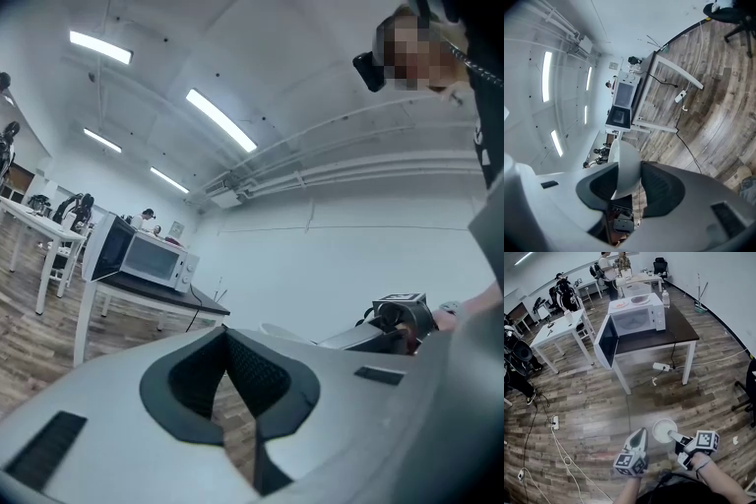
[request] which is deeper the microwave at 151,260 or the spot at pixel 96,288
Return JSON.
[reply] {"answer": "microwave at 151,260"}
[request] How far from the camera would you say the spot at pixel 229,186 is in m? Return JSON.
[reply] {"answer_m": 3.35}
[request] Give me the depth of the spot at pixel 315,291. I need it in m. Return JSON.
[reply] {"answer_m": 1.96}
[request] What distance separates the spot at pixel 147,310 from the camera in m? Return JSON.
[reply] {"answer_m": 1.83}
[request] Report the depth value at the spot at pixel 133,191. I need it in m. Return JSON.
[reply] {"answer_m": 3.50}
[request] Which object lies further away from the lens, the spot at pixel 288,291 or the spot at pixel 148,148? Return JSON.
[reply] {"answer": "spot at pixel 148,148"}
